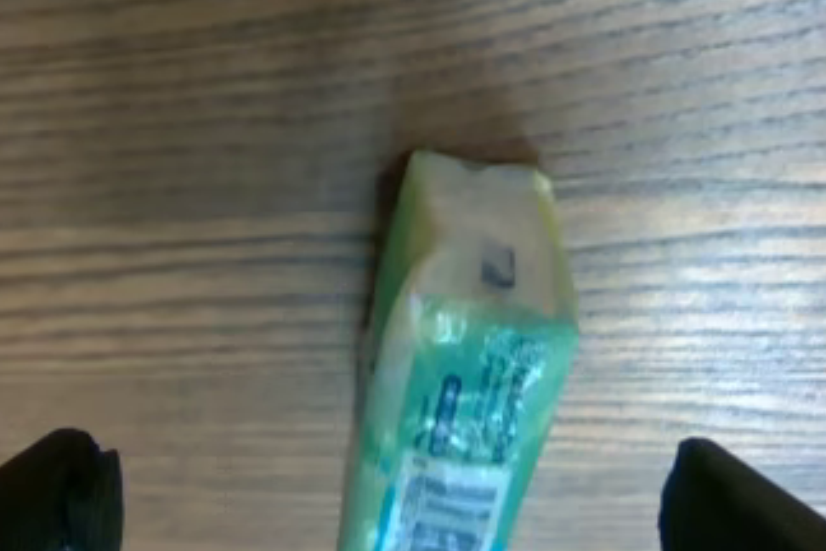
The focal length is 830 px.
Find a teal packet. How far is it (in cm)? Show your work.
Pixel: (472, 317)
Opposite edges: (364, 392), (551, 420)
Span in pixels = √((551 − 364)² + (420 − 392)²) = 189 px
Physical span ≈ 2.8 cm
Distance = focal length × physical span ÷ span in pixels = 830 × 2.8 ÷ 189 = 12.3 cm
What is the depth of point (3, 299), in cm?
18.8
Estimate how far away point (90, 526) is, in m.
0.09
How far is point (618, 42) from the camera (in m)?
0.14
